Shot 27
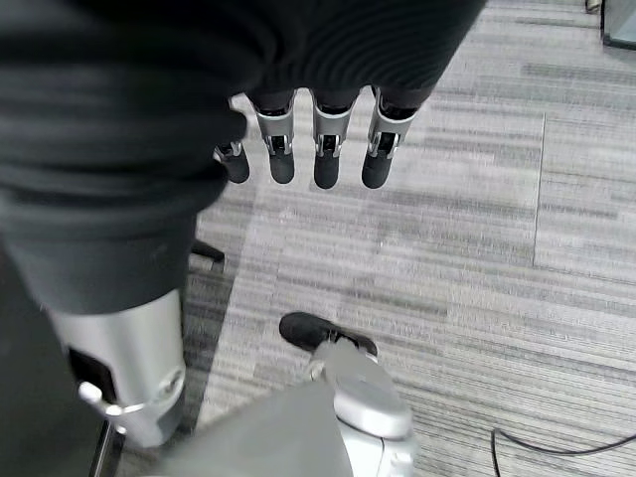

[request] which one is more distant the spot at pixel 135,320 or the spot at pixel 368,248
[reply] the spot at pixel 368,248
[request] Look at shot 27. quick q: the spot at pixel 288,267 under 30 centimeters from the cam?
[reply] no
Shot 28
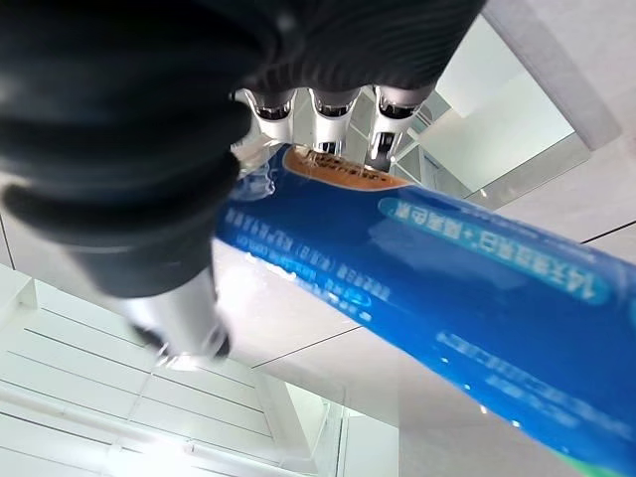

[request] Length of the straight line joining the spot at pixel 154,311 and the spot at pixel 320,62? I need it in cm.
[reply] 7.4 centimeters
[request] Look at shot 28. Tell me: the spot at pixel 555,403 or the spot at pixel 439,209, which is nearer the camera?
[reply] the spot at pixel 555,403
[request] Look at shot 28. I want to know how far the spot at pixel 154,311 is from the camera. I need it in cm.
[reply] 7.6 centimeters
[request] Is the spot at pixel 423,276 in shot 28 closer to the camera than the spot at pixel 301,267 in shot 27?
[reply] yes
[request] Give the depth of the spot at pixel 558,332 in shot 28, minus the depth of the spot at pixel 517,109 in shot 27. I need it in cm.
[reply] -52.1 centimeters
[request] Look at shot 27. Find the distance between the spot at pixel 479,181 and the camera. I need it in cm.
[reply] 58.2 centimeters
